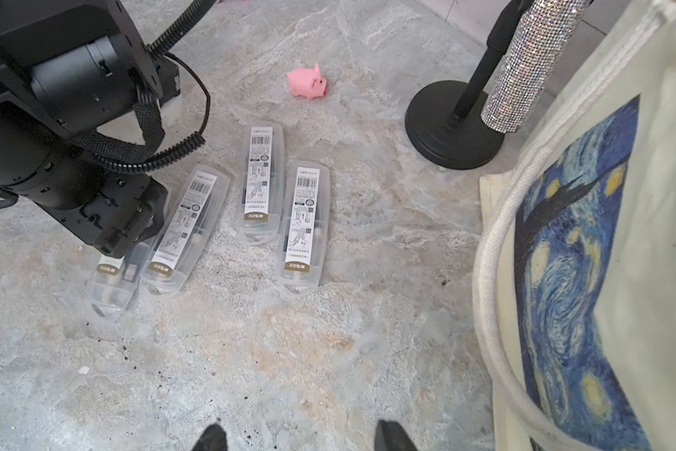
1. Lateral shift needed to align the end effector with the canvas bag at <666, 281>?
A) 0.14 m right
B) 0.14 m left
A
2. Robot, how far forward along the gripper's axis is the black stand at <452, 138> from your fingertips?
A) 0.36 m
B) 0.10 m
C) 0.15 m
D) 0.24 m
A
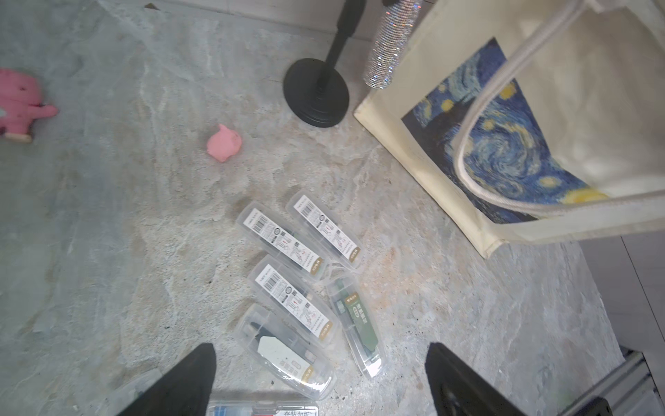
3. Lateral shift needed to align the end effector with the canvas bag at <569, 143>?
A) 0.23 m right
B) 0.23 m left
A
4. Robot, how far forward along the gripper's axis is the black stand at <315, 85> from your fingertips?
A) 0.64 m
B) 0.36 m
B
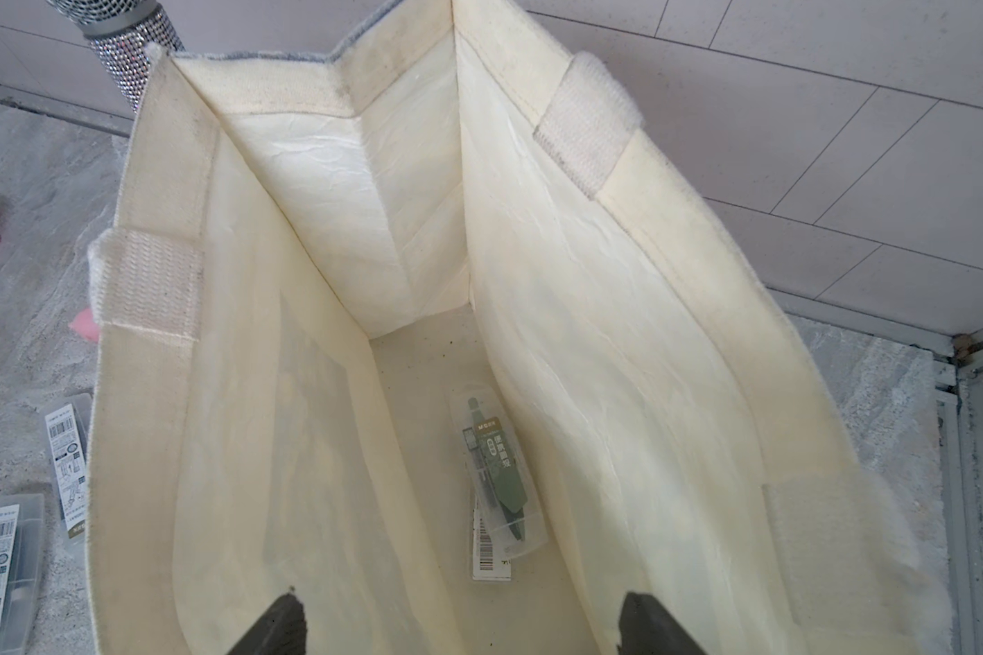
5. Lateral shift needed to align the end effector with the canvas bag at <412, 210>?
A) 0.03 m left
B) 0.03 m right
A
6. Robot, how far forward along the gripper's axis is the canvas bag from your fingertips?
A) 0.40 m
B) 0.23 m
C) 0.71 m
B
